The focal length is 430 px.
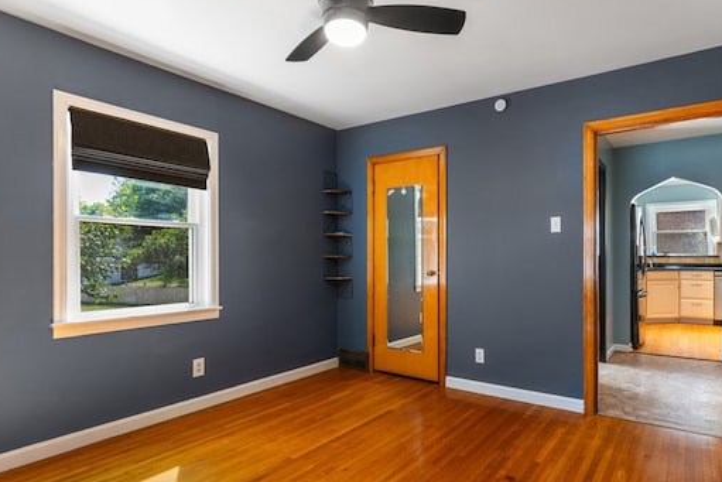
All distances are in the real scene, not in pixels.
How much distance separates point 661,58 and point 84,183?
3874 mm

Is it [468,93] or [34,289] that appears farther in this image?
[468,93]

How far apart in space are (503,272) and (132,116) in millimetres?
2957

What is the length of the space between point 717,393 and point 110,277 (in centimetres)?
478

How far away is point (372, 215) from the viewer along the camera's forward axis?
4.38 metres

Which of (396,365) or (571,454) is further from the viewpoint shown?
(396,365)

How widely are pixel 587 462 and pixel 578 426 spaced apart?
0.57 m

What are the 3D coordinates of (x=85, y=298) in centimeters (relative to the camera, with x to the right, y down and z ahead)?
(-174, 37, 283)

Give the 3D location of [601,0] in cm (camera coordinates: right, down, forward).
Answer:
(126, -125, 223)

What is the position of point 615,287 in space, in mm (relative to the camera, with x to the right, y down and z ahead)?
(3146, 577, 5089)

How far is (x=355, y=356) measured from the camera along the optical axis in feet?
14.5

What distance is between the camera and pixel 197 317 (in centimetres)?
333

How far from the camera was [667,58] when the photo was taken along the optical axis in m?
2.83

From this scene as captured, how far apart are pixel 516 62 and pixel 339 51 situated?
3.97ft

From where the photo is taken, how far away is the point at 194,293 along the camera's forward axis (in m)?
3.48

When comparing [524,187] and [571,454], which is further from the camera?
[524,187]

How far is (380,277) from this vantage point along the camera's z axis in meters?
4.30

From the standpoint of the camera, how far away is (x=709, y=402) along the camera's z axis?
3.17 metres

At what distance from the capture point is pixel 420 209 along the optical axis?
4.05m

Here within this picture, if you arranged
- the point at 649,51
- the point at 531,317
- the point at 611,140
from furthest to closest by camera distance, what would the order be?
the point at 611,140
the point at 531,317
the point at 649,51

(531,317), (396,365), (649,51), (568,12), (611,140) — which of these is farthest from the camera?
(611,140)

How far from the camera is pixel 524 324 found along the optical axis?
3356 millimetres

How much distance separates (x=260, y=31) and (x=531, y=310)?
2.73 m
